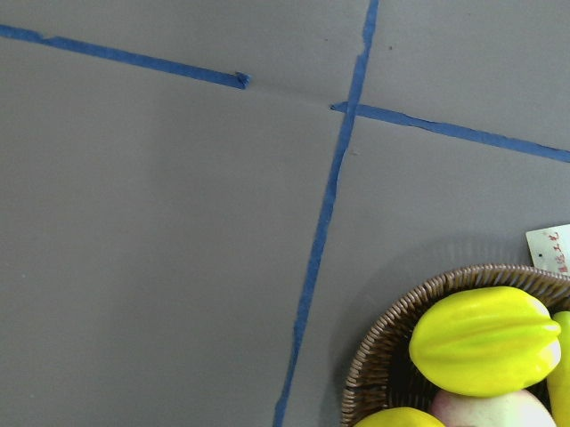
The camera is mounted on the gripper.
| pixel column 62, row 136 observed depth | 34.5 cm |
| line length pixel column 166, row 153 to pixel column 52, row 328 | 17.4 cm |
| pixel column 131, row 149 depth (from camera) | 34.5 cm |
